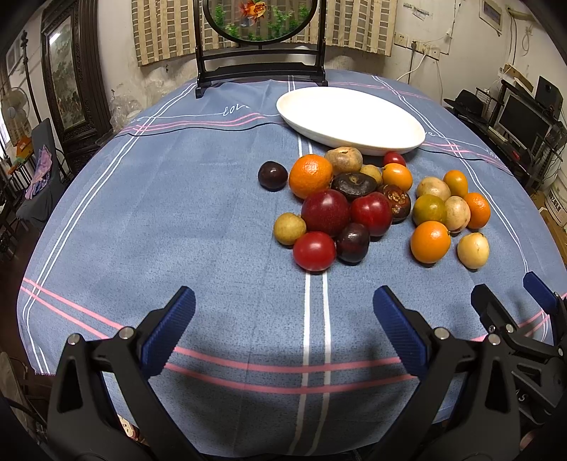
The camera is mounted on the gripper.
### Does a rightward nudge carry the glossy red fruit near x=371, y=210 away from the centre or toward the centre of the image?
away from the centre

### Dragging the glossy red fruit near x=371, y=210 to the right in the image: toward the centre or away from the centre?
away from the centre

